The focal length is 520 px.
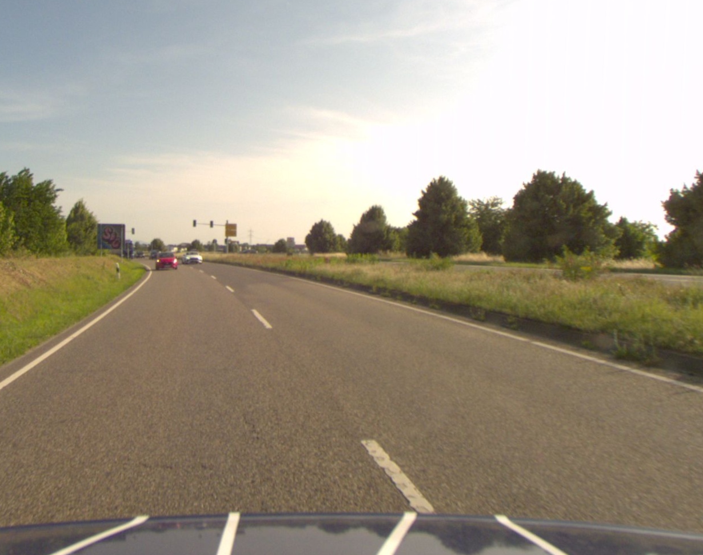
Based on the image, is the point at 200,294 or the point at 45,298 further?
the point at 200,294

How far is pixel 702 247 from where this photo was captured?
31.0 m

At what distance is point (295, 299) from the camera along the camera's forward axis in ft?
53.1

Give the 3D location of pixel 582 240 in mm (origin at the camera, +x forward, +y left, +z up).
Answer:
(45431, -16958, 3007)

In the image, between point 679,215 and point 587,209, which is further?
point 587,209

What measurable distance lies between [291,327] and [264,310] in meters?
2.93

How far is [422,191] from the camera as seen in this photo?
62.4 meters

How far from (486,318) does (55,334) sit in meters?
8.41

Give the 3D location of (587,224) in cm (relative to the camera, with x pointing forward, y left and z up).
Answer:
(4494, -1711, 414)

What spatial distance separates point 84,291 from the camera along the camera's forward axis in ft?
54.3

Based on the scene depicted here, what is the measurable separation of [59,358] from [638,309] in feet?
30.8

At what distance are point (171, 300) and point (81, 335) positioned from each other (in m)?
6.84

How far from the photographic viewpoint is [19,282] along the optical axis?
12.8m

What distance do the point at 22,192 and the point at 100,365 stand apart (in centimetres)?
2397

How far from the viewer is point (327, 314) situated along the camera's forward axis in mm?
12748

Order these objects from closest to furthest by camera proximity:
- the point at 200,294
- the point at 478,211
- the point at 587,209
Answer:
1. the point at 200,294
2. the point at 587,209
3. the point at 478,211

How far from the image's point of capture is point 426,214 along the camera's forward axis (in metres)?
61.1

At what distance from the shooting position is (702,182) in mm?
32556

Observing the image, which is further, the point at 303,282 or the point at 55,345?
the point at 303,282

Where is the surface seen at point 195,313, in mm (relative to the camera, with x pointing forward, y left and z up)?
(13066, 4168, -952)

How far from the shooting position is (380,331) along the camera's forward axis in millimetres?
10254

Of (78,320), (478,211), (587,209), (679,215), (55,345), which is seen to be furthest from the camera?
(478,211)

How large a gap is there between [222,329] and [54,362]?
3.70 metres
